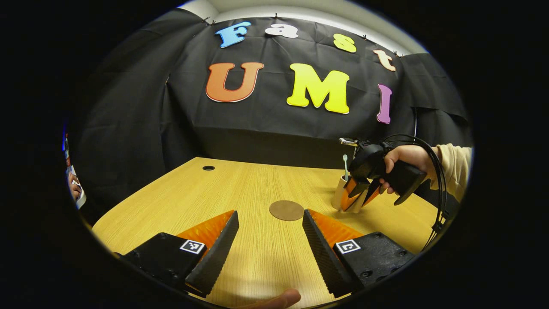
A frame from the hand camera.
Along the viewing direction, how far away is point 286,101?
Point 286,101 appears at a camera distance of 60 centimeters.
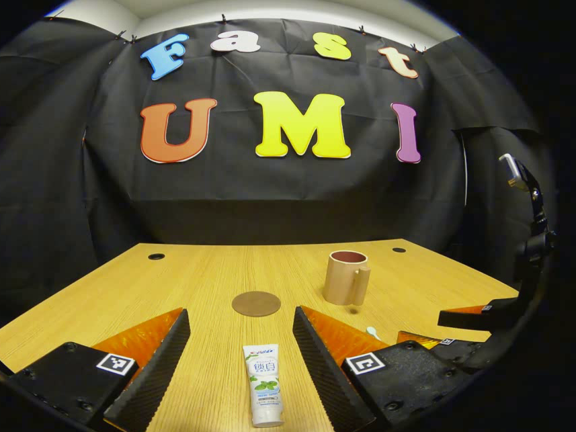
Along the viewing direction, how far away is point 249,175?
Point 249,175 appears at a camera distance of 68 centimeters.
